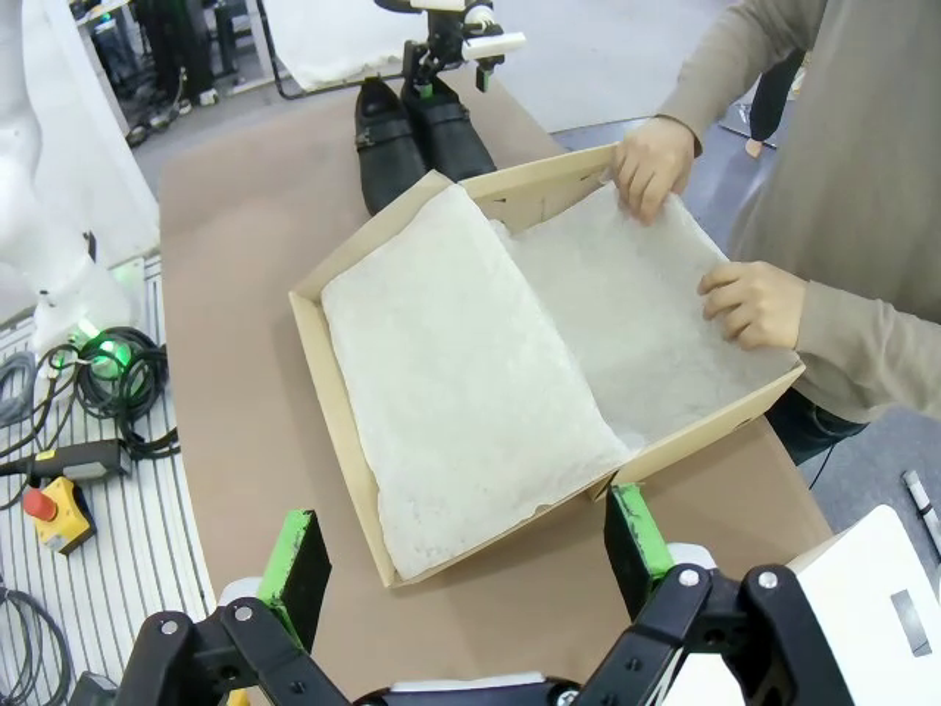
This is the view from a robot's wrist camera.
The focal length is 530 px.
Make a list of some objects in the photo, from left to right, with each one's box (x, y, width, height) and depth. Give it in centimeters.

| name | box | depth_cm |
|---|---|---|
| cardboard shoe box | [290, 147, 513, 440] | 58.4 |
| black shoe | [354, 78, 75, 137] | 64.0 |
| black shoe | [401, 76, 94, 106] | 65.1 |

